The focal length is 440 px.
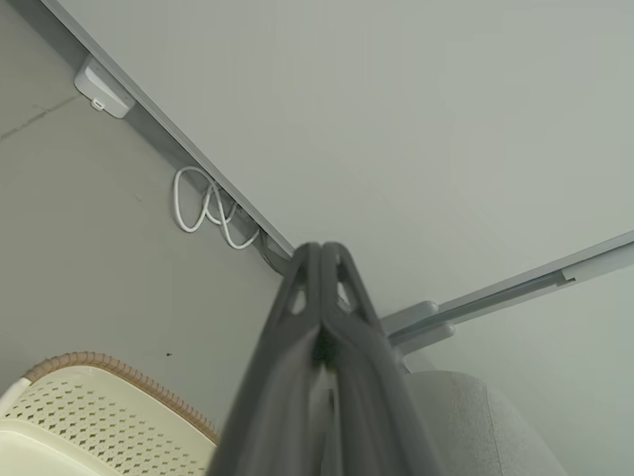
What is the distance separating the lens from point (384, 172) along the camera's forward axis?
742mm

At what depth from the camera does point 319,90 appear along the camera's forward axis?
0.67 m

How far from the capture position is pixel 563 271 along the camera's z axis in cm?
82.6

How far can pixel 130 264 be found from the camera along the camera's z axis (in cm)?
64.6

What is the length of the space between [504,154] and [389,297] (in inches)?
15.04

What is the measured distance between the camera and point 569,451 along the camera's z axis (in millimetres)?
1177

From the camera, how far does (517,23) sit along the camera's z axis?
571mm

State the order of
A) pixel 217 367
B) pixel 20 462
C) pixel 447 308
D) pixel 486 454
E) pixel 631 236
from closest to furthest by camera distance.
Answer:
pixel 20 462 < pixel 486 454 < pixel 217 367 < pixel 631 236 < pixel 447 308

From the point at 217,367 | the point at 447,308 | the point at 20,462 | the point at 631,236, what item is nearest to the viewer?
the point at 20,462

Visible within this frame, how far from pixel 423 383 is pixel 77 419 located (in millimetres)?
489

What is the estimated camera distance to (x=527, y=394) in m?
1.06

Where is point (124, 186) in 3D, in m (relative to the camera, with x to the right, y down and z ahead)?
(-0.304, -0.083, 0.696)

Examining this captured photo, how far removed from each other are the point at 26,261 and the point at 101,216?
0.432ft

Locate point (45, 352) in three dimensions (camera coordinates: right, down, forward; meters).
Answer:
(-0.307, 0.130, 0.503)

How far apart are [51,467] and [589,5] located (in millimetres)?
833

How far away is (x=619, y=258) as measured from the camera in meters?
0.79

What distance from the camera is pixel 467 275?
86.0 centimetres

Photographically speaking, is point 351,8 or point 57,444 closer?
point 57,444

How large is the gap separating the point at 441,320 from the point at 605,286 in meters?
0.33

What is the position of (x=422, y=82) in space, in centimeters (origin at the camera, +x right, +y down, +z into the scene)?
(15.7, -23.1, 63.8)

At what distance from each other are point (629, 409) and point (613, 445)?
0.17m

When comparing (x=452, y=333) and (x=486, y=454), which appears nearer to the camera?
(x=486, y=454)

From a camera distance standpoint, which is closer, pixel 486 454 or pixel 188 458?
pixel 188 458
